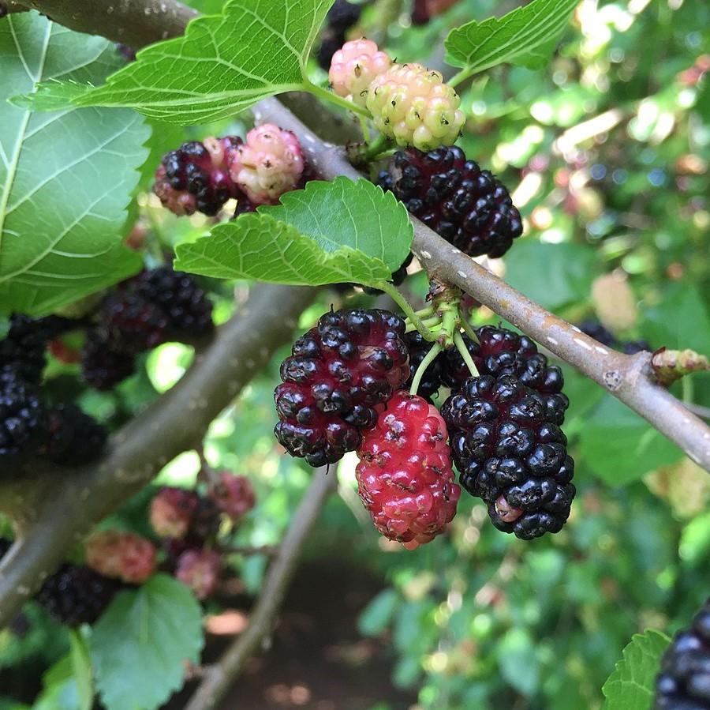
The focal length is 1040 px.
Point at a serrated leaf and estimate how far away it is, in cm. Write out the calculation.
Location: (308, 239)
Edges: (178, 258), (410, 225)
Apparent span = √((410 - 178)² + (258 - 225)²) = 234 px
Actual span ≈ 3.3 cm
Depth = focal length · actual span / apparent span = 1040 · 3.3 / 234 = 14.7 cm
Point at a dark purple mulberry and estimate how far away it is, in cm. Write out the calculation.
Location: (512, 454)
Edges: (472, 378), (550, 531)
Apparent span = √((550 - 472)² + (531 - 378)²) = 172 px
Actual span ≈ 2.4 cm
Depth = focal length · actual span / apparent span = 1040 · 2.4 / 172 = 14.5 cm
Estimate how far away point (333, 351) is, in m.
0.150
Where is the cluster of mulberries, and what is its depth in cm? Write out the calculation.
Location: (412, 425)
Edges: (284, 380), (573, 470)
Apparent span = √((573 - 284)² + (470 - 380)²) = 303 px
Actual span ≈ 4.4 cm
Depth = focal length · actual span / apparent span = 1040 · 4.4 / 303 = 15.1 cm
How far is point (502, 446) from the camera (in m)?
0.146
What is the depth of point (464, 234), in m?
0.178
